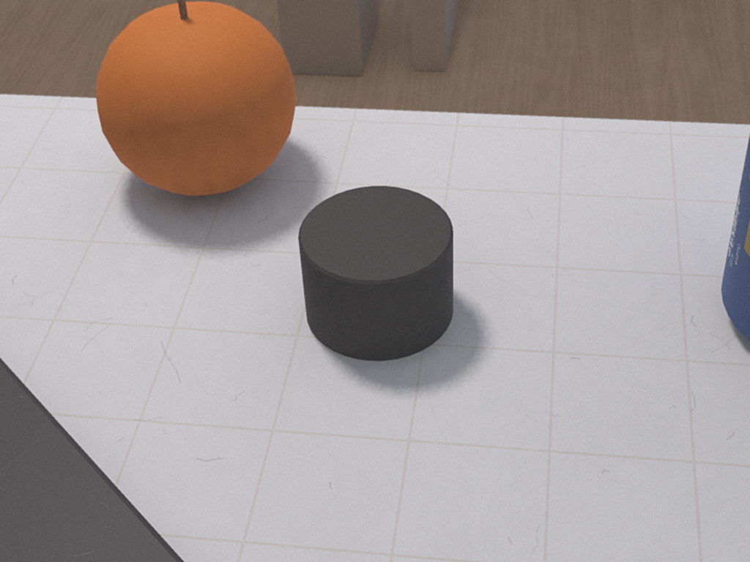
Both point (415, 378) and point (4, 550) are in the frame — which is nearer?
point (4, 550)

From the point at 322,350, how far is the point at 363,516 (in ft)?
0.209

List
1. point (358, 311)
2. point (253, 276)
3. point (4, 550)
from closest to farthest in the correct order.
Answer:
point (4, 550)
point (358, 311)
point (253, 276)

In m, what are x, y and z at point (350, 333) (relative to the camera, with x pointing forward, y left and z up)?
(0.364, 0.007, -0.015)

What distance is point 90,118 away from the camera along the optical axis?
474 millimetres

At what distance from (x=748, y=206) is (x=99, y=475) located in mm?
189

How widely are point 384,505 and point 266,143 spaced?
0.448ft

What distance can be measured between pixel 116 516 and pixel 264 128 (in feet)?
0.473

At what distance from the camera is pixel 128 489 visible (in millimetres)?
338

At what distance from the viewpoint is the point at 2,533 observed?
314 mm

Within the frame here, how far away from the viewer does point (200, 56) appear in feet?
1.294

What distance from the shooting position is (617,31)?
200.8 cm

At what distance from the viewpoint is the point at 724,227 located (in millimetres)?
410

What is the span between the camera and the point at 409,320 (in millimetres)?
361

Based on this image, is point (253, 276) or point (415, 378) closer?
point (415, 378)

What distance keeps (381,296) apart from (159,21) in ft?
0.410

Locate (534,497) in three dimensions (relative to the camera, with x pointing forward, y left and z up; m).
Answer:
(0.330, -0.042, -0.057)

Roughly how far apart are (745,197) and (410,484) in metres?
0.121

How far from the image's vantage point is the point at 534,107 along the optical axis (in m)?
1.855

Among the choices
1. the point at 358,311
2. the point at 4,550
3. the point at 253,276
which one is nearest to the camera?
the point at 4,550

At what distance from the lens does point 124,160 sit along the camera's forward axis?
41.5 cm

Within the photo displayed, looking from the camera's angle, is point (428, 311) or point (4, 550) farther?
point (428, 311)

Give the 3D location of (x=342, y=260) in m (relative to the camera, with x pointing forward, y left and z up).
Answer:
(0.357, 0.009, 0.006)
